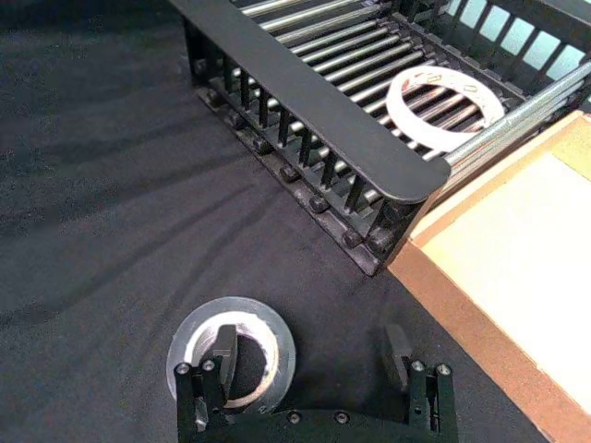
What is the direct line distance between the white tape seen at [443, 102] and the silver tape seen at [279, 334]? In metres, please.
0.247 m.
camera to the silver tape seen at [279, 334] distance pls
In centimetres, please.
17.5 cm.
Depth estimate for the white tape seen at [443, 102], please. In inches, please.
12.2 in.
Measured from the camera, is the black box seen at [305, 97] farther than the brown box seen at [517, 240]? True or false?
False.
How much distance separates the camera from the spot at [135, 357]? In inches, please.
7.3 in.
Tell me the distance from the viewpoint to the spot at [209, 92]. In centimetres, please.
29.3 cm.
